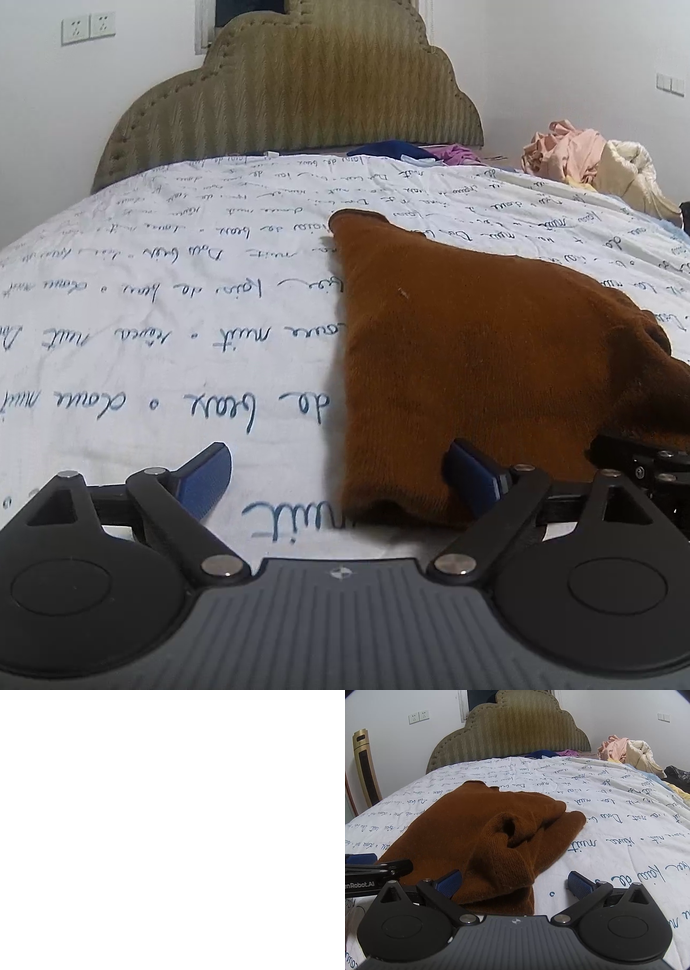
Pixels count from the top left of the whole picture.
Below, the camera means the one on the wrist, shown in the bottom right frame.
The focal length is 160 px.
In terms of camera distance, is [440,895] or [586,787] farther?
[586,787]

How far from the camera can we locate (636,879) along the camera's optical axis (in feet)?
0.427

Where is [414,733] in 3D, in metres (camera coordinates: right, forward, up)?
(-0.818, 0.922, 0.815)

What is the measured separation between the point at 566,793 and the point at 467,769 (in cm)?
49.3

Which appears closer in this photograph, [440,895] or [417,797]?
[440,895]

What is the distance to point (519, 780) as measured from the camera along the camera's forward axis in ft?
1.519

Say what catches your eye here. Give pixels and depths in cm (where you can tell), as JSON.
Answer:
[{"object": "gold tower appliance", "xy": [365, 768]}, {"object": "garment", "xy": [474, 823], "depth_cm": 18.7}]

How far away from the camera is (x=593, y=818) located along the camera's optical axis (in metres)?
0.243

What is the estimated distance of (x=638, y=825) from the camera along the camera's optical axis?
0.209 meters

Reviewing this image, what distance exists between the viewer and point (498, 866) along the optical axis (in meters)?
0.109

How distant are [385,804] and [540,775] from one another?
0.534 metres

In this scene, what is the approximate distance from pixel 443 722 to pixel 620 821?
1.437 m

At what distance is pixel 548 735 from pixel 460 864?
1.852m

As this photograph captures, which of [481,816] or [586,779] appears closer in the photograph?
[481,816]

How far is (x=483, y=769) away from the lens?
638 millimetres

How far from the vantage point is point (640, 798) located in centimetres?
27.9

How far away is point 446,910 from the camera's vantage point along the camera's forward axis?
5.9 centimetres

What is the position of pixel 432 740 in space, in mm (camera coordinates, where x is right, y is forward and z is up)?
(-686, 1034, 779)
